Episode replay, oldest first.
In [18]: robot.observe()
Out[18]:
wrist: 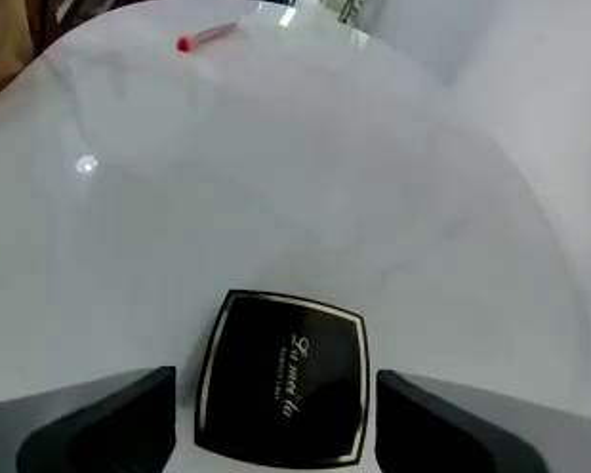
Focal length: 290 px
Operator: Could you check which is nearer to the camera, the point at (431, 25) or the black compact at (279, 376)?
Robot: The black compact at (279, 376) is in front.
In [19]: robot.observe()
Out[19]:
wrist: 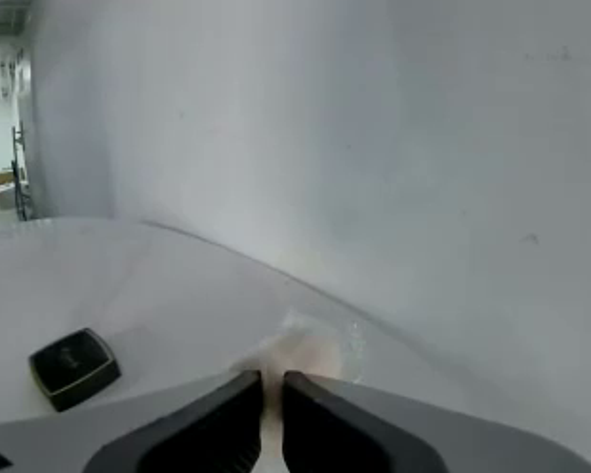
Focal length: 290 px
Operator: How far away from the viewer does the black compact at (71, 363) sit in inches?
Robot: Roughly 7 inches.
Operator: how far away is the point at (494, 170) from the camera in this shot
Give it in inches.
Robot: The point at (494, 170) sits about 8 inches away.
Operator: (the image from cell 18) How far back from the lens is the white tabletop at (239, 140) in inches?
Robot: Maybe 8 inches.
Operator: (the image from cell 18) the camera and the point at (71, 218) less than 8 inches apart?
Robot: Yep.
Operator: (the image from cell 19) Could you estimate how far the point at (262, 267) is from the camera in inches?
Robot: Somewhere near 17 inches.
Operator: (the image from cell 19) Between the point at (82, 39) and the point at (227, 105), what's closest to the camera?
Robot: The point at (227, 105) is in front.
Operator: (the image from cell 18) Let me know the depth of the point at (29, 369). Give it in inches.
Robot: About 4 inches.
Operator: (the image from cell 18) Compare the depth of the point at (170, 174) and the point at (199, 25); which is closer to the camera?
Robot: the point at (170, 174)
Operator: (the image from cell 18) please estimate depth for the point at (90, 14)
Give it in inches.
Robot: It's 35 inches away.
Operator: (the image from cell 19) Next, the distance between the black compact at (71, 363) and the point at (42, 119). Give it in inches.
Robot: It comes to 84 inches.
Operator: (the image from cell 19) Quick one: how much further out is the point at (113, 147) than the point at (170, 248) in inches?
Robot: By about 9 inches.
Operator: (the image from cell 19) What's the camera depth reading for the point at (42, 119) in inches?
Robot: Somewhere near 57 inches.
